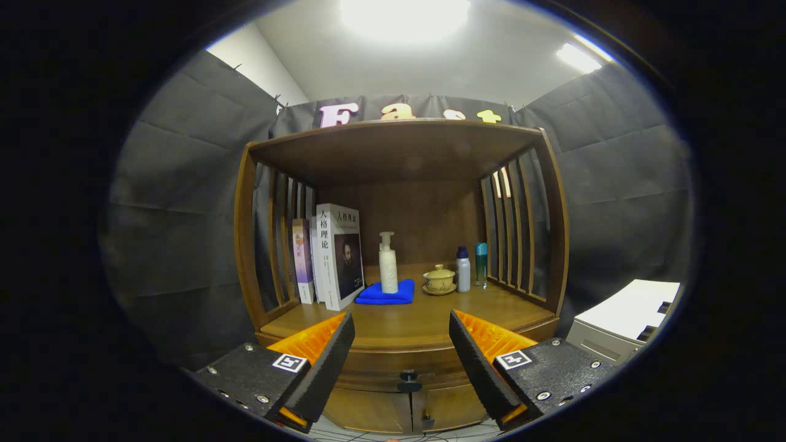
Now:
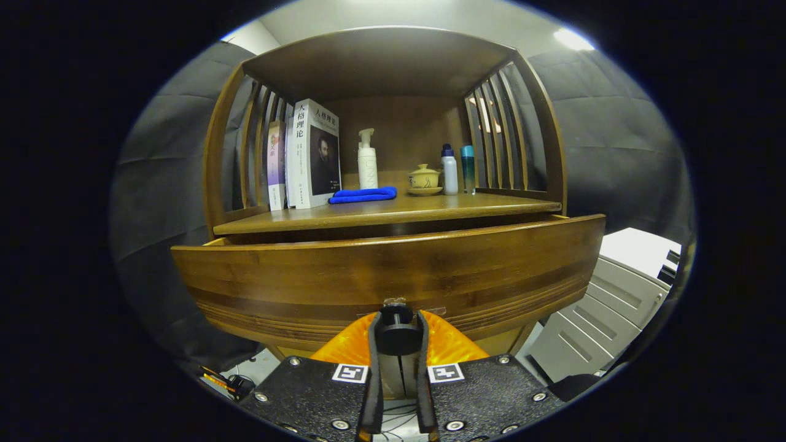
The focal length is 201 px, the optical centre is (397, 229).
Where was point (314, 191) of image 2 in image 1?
[342, 295]
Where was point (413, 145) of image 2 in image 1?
[429, 235]
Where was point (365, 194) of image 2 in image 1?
[386, 298]
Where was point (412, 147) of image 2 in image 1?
[428, 237]
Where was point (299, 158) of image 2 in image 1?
[326, 268]
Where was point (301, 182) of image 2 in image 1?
[330, 290]
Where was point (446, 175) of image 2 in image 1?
[460, 276]
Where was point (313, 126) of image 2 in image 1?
[336, 234]
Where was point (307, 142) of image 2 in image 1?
[332, 253]
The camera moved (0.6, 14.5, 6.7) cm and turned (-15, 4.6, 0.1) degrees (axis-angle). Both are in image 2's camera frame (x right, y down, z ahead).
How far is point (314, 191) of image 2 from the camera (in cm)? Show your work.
In image 1: (342, 295)
Lens distortion: too large to triangulate
Estimated depth ≈ 36.8 cm
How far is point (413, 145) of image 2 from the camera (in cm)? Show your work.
In image 1: (429, 235)
Lens distortion: too large to triangulate
Estimated depth ≈ 53.5 cm
